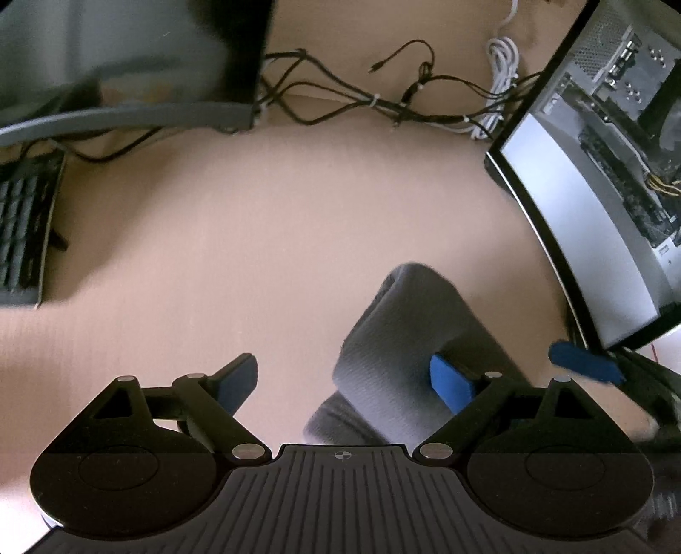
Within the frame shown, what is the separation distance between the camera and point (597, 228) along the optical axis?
26.9 cm

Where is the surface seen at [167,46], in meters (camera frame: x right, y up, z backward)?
(-0.108, 0.148, -0.135)

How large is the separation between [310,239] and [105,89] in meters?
0.208

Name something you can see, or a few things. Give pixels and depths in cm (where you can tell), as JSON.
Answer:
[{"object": "pale wooden desk", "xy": [255, 222], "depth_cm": 26.3}, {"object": "keyboard", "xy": [23, 238]}, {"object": "open computer case", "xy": [613, 141]}]

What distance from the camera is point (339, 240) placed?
27.9 centimetres

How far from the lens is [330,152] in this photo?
1.111 feet

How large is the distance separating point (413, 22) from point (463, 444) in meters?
0.438

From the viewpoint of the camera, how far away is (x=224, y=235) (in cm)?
24.8

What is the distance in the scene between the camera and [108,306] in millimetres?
190

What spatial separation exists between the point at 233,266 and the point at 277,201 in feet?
0.260

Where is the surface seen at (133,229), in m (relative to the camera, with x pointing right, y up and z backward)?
(-0.175, 0.046, -0.225)

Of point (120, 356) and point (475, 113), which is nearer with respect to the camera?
point (120, 356)

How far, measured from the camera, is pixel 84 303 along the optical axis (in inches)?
7.20

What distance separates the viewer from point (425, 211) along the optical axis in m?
0.333

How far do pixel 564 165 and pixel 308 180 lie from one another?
314 mm

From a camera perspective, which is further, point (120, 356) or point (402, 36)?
point (402, 36)

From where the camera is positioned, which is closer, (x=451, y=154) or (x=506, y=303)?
(x=506, y=303)

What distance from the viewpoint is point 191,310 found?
0.690ft
